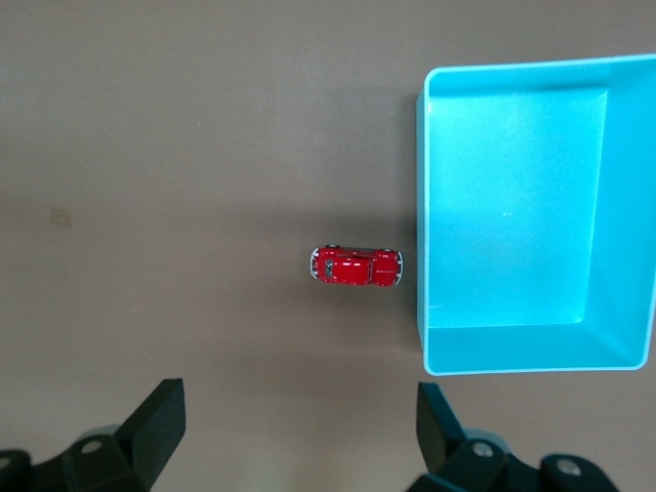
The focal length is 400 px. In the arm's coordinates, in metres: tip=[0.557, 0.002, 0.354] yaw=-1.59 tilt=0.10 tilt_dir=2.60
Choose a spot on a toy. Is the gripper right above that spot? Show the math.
Toy: at (333, 263)
Going straight down, the gripper lands at: (332, 239)
Gap right in the picture: about 0.001 m
Gap up in the picture: about -0.024 m
Picture right, in the arm's axes = (cos(yaw), sin(yaw)) = (cos(-1.59), sin(-1.59)) = (-0.019, -1.000)
Picture up, in the arm's axes = (-sin(yaw), cos(yaw)) = (1.000, -0.019)
Move = gap right * picture right + gap up * picture up = 0.001 * (-0.019, -1.000) + (-0.024) * (1.000, -0.019) = (-0.024, -0.001) m
Goal = tip + move = (0.557, 0.002) + (-0.024, -0.001) = (0.533, 0.001) m
Length of the move = sqrt((-0.024)^2 + (-0.001)^2) = 0.024 m
Lined up (within 0.02 m)? 0.024 >= 0.02, so no
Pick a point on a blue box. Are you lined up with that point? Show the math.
Blue box: at (536, 153)
Going straight down, the gripper lands at: (332, 239)
Gap right in the picture: about 0.248 m
Gap up in the picture: about 0.104 m
Picture right, in the arm's axes = (cos(yaw), sin(yaw)) = (cos(-1.59), sin(-1.59)) = (-0.019, -1.000)
Picture up, in the arm's axes = (-sin(yaw), cos(yaw)) = (1.000, -0.019)
Move = gap right * picture right + gap up * picture up = 0.248 * (-0.019, -1.000) + 0.104 * (1.000, -0.019) = (0.099, -0.250) m
Goal = tip + move = (0.557, 0.002) + (0.099, -0.250) = (0.656, -0.248) m
Length of the move = sqrt(0.099^2 + (-0.250)^2) = 0.269 m
Lined up (within 0.02 m)? 0.269 >= 0.02, so no
